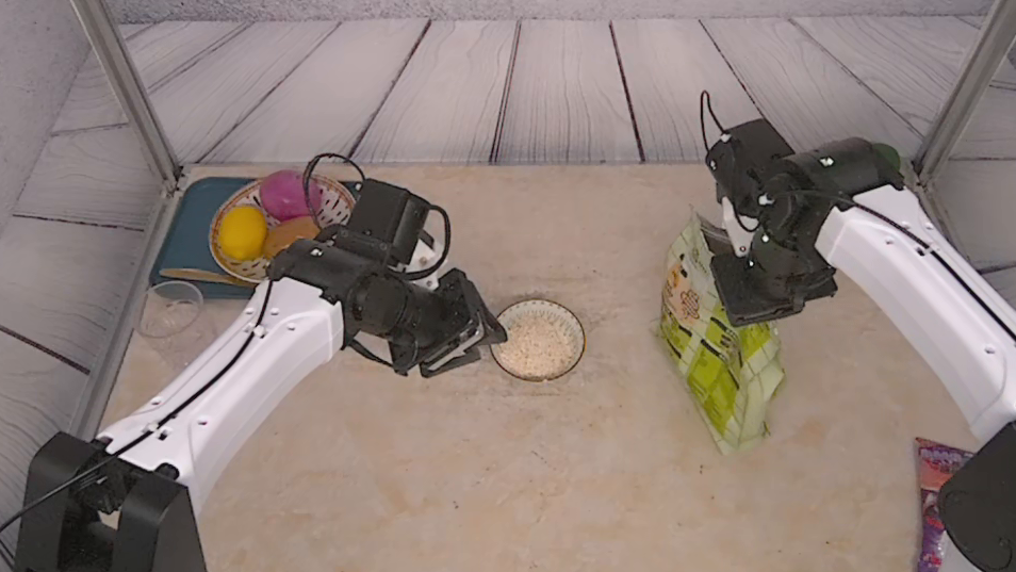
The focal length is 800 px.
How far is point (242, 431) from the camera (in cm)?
51.4
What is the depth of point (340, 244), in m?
0.678
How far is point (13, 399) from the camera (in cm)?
88.6
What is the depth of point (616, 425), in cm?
96.3
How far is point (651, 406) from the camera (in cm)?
98.1
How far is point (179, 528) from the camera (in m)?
0.441
